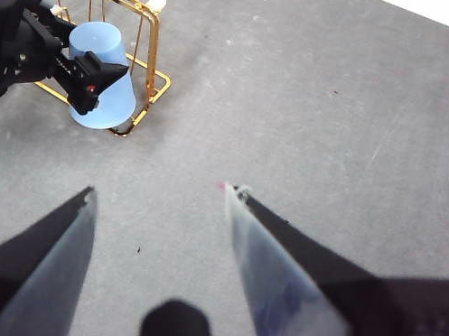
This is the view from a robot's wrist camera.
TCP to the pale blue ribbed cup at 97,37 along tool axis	0.300 m
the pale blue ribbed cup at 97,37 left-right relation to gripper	Left
